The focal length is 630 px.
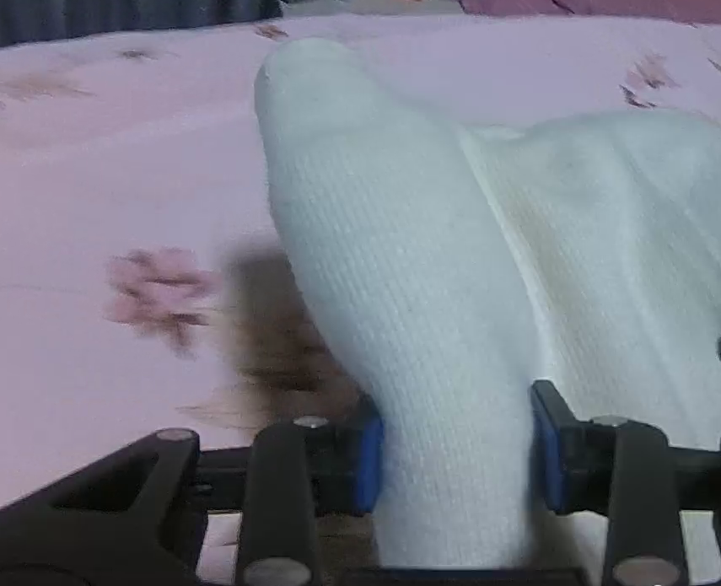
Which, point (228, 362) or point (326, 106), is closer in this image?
point (326, 106)

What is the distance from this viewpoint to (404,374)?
0.133 m

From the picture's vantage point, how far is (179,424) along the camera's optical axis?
0.738 ft

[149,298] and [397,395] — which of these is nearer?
[397,395]

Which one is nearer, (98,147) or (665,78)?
(98,147)

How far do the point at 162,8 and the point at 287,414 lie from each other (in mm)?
1407

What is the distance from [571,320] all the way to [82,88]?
13.18 inches

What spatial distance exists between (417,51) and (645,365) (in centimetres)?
33.1

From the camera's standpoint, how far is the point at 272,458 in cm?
9.6

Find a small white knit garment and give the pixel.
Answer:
[530,249]

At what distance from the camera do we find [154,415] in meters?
0.226

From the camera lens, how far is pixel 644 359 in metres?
0.164

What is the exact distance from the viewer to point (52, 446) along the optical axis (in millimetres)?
211

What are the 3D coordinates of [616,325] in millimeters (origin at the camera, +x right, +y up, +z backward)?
(73, -10, -169)

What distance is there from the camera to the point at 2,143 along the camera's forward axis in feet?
1.044

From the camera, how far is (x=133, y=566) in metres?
0.064

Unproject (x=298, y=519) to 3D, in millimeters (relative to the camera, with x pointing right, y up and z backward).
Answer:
(-9, -29, -77)

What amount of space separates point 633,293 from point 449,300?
0.237 feet

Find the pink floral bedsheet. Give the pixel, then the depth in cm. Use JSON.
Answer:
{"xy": [16, 223], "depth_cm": 28.1}
